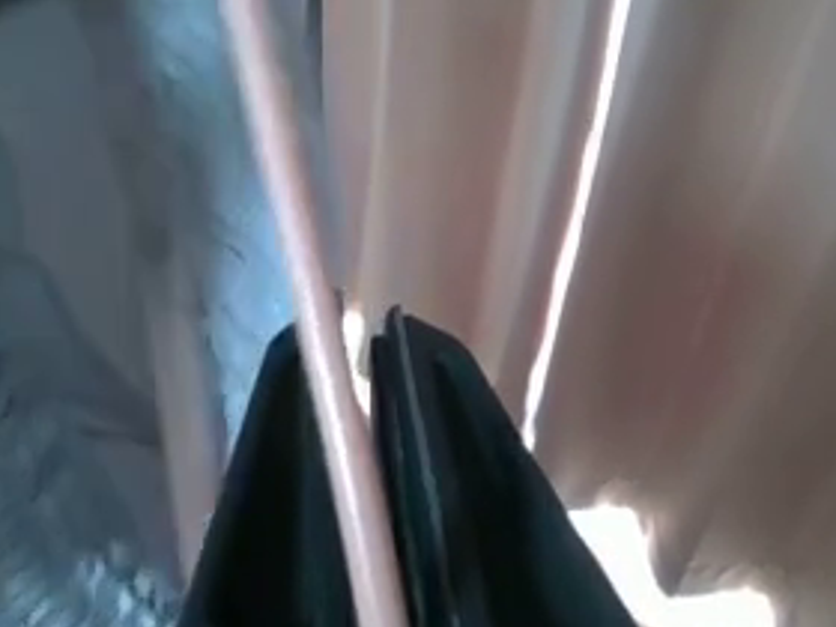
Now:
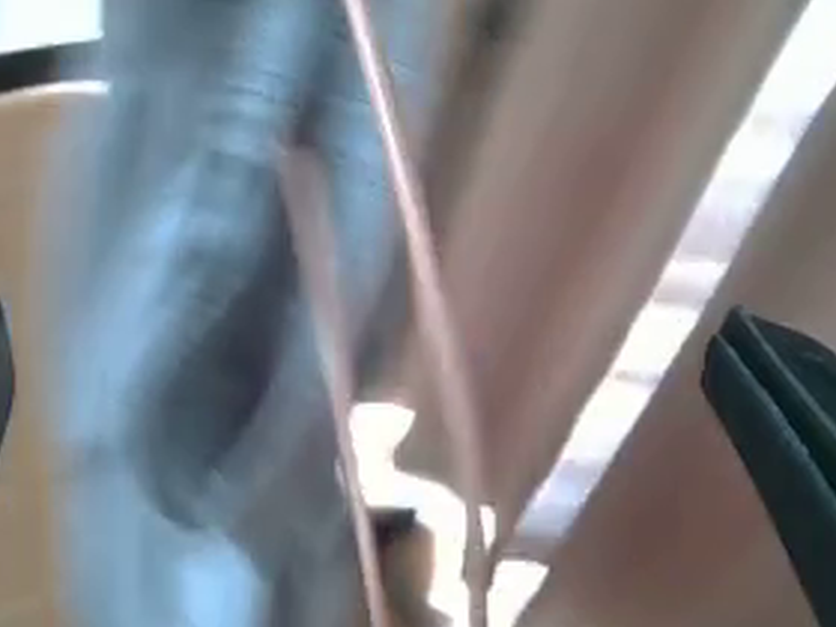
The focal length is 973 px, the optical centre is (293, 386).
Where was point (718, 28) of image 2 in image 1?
out of view
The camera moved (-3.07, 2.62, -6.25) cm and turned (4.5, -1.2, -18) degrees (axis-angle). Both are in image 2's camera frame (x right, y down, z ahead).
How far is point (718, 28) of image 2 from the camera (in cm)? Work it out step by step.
Same point in image 1: out of view, so can't triangulate
Estimated depth ≈ 69.9 cm
